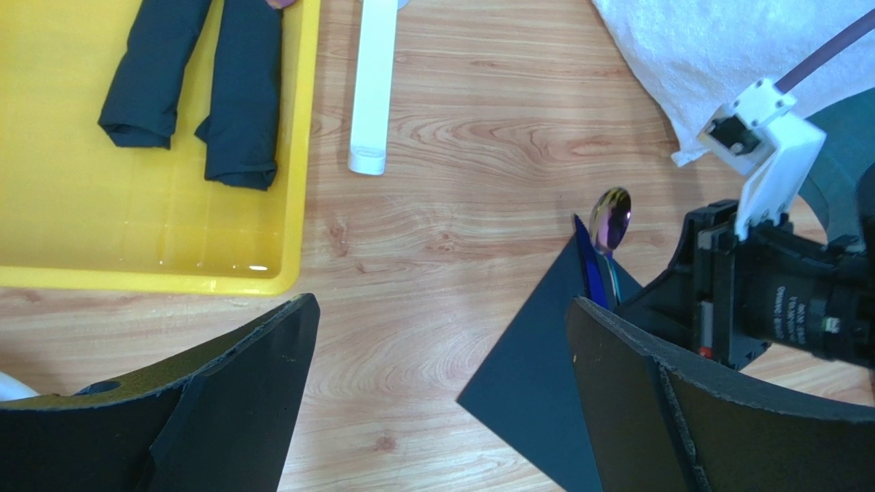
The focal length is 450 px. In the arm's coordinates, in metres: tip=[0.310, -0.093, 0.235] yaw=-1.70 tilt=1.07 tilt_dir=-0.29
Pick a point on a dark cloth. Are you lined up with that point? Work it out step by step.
Dark cloth: at (238, 128)
Spot straight below the gripper: (368, 318)
Offset right in the image ≈ -0.104 m
Offset up in the image ≈ 0.135 m
Image right, in the arm's axes = (cos(yaw), sin(yaw)) = (cos(-1.70), sin(-1.70)) = (-0.129, -0.992)
Image up, in the arm's axes = (-sin(yaw), cos(yaw)) = (0.992, -0.129)
Move = offset right × image right + offset up × image up = -0.104 × (-0.129, -0.992) + 0.135 × (0.992, -0.129) = (0.147, 0.086) m
Target = tip + move = (0.310, -0.093) + (0.147, 0.086) = (0.457, -0.007) m
Distance to move = √(0.147² + 0.086²) = 0.170 m
Lined up (within 0.02 m)? 0.170 ≥ 0.02, so no
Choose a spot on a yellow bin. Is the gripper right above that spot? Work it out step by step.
Yellow bin: at (119, 224)
Spot straight below the gripper: (368, 318)
Offset right in the image ≈ -0.183 m
Offset up in the image ≈ 0.064 m
Image right, in the arm's axes = (cos(yaw), sin(yaw)) = (cos(-1.70), sin(-1.70)) = (-0.129, -0.992)
Image up, in the arm's axes = (-sin(yaw), cos(yaw)) = (0.992, -0.129)
Move = offset right × image right + offset up × image up = -0.183 × (-0.129, -0.992) + 0.064 × (0.992, -0.129) = (0.087, 0.173) m
Target = tip + move = (0.310, -0.093) + (0.087, 0.173) = (0.397, 0.080) m
Distance to move = √(0.087² + 0.173²) = 0.194 m
Lined up (within 0.02 m)? 0.194 ≥ 0.02, so no
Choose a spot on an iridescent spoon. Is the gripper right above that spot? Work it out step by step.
Iridescent spoon: at (612, 210)
Spot straight below the gripper: (368, 318)
Offset right in the image ≈ 0.181 m
Offset up in the image ≈ 0.085 m
Image right, in the arm's axes = (cos(yaw), sin(yaw)) = (cos(-1.70), sin(-1.70)) = (-0.129, -0.992)
Image up, in the arm's axes = (-sin(yaw), cos(yaw)) = (0.992, -0.129)
Move = offset right × image right + offset up × image up = 0.181 × (-0.129, -0.992) + 0.085 × (0.992, -0.129) = (0.061, -0.191) m
Target = tip + move = (0.310, -0.093) + (0.061, -0.191) = (0.371, -0.284) m
Distance to move = √(0.061² + (-0.191)²) = 0.201 m
Lined up (within 0.02 m)? 0.201 ≥ 0.02, so no
